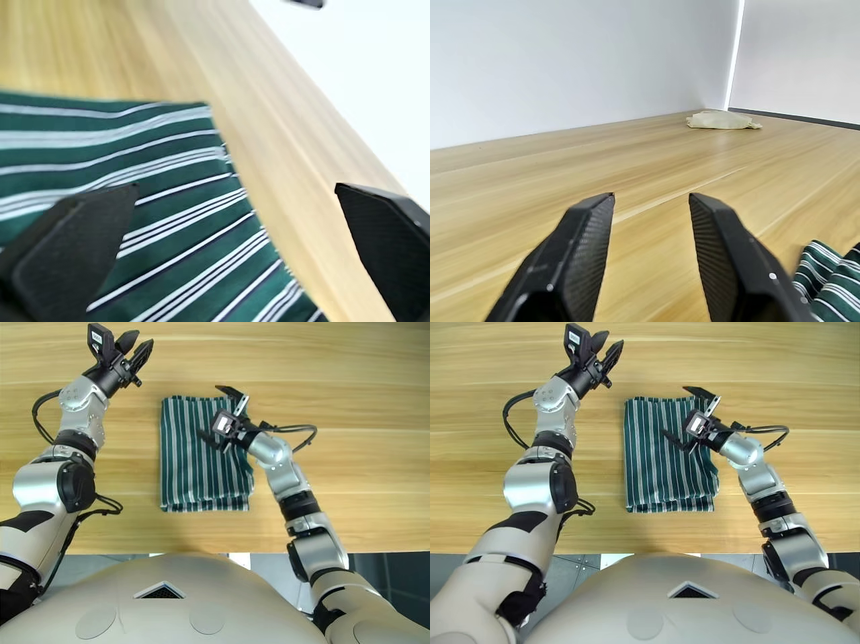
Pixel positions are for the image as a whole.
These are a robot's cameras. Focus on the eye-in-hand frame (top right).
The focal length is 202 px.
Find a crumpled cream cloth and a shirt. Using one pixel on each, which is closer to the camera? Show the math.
Crumpled cream cloth: at (722, 120), depth ≈ 63.9 cm
Shirt: at (833, 275), depth ≈ 17.3 cm
Compare the depths: 17.3 < 63.9
Answer: shirt
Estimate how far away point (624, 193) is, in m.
0.320
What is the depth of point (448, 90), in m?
0.459
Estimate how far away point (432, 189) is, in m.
0.340
